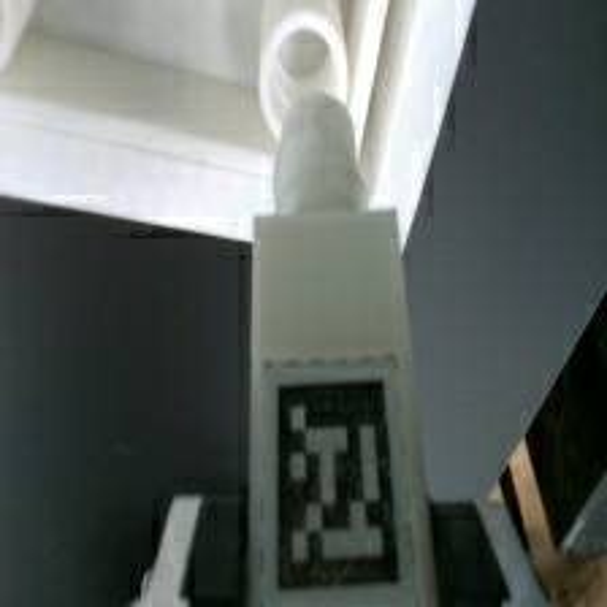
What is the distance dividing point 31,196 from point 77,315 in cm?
7.8

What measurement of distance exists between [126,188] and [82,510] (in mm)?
214

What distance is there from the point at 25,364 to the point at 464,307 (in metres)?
0.260

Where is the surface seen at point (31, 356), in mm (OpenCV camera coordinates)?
(-160, 19, 249)

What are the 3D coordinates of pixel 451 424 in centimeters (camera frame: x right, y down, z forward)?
(10.3, 5.1, 30.7)

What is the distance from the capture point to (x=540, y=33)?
0.188 metres

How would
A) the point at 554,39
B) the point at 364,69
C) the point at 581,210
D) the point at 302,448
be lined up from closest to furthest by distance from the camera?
the point at 302,448, the point at 364,69, the point at 554,39, the point at 581,210

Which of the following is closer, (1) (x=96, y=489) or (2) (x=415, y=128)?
(2) (x=415, y=128)

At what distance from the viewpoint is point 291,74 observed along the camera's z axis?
178 millimetres

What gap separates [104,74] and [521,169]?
0.194 meters

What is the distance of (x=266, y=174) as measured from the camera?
174mm

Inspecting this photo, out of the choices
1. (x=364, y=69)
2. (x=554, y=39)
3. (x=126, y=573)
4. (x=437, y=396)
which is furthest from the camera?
(x=126, y=573)

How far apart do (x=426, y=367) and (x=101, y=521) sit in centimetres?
25.3

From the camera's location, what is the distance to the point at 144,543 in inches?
13.79

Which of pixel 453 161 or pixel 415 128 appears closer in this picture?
pixel 415 128

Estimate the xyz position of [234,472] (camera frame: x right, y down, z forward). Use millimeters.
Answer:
(-54, 72, 315)

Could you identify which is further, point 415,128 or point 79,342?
point 79,342

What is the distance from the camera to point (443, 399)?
29.4cm

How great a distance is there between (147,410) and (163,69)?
0.144m

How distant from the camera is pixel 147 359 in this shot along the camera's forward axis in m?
0.257

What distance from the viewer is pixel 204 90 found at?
0.178 m

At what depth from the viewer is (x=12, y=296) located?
229mm

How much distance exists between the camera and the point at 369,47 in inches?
6.06
